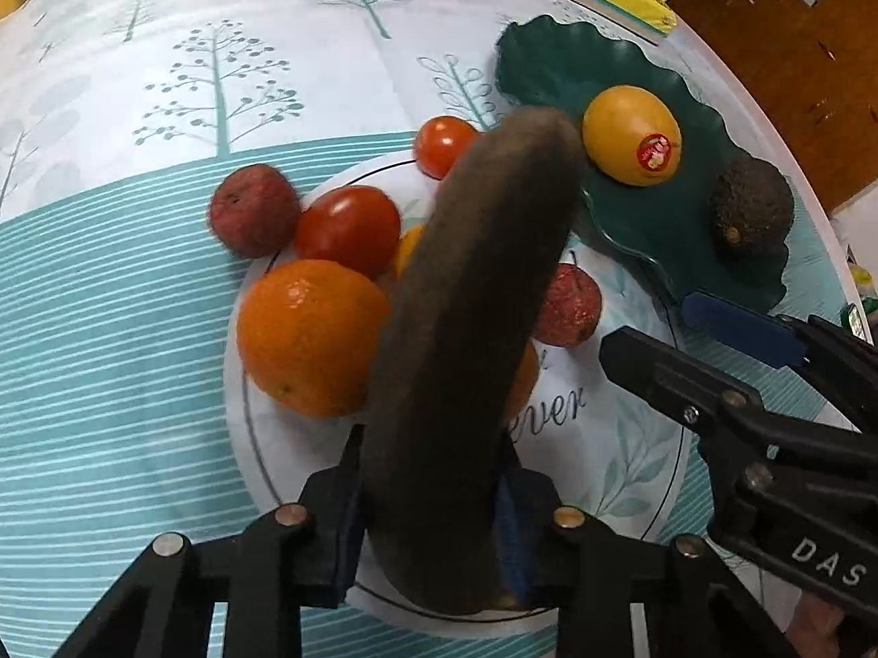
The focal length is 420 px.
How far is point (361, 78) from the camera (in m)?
0.184
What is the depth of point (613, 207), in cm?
18.4
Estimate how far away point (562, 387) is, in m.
0.155
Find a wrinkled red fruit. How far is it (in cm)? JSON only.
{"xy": [255, 210], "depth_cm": 11.8}
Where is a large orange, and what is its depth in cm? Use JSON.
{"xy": [310, 319], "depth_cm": 9.8}
